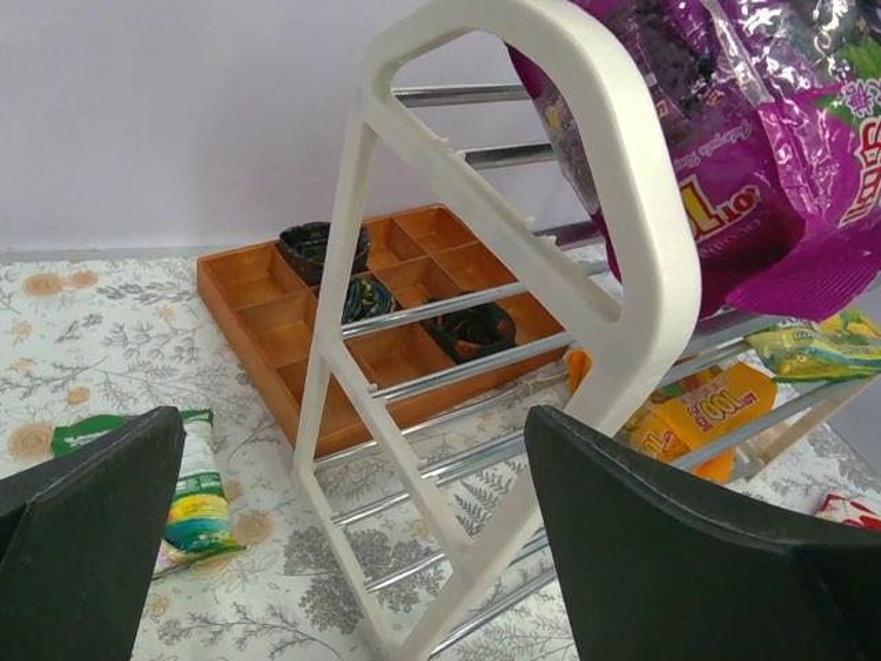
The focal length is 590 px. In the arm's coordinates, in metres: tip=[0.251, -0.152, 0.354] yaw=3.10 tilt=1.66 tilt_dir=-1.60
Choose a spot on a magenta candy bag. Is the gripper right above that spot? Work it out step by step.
Magenta candy bag: at (799, 86)
Spot straight below the gripper: below the image
Gap right in the image: about 0.108 m
Gap up in the image: about 0.069 m
Image right, in the arm's axes = (cos(yaw), sin(yaw)) = (cos(3.10), sin(3.10)) = (-0.999, 0.042)
Image up, in the arm's axes = (-sin(yaw), cos(yaw)) = (-0.042, -0.999)
Move = gap right * image right + gap up * image up = 0.108 * (-0.999, 0.042) + 0.069 * (-0.042, -0.999) = (-0.111, -0.064) m
New position = tip + move = (0.251, -0.152) + (-0.111, -0.064) = (0.140, -0.216) m
Distance to move = sqrt((-0.111)^2 + (-0.064)^2) = 0.128 m
Lined up (within 0.02 m)? 0.128 >= 0.02, so no
